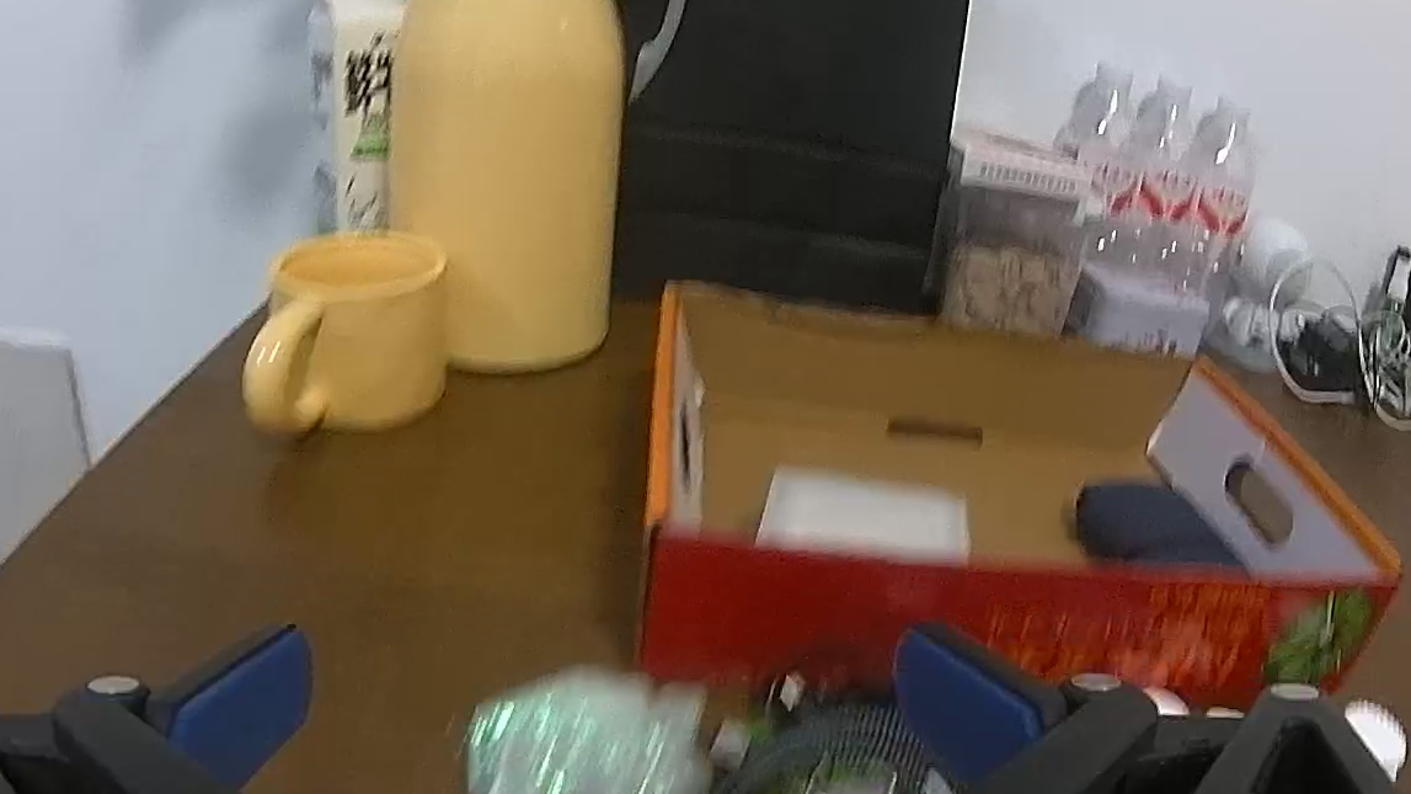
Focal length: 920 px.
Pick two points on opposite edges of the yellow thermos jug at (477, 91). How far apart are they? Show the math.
Real size ≈ 13.5 cm
Edges: (394, 72), (622, 126)
Size in pixels = √((622 − 394)² + (126 − 72)²) = 234 px
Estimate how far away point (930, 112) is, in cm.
59.0
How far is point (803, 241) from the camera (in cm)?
64.3
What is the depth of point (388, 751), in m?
0.284
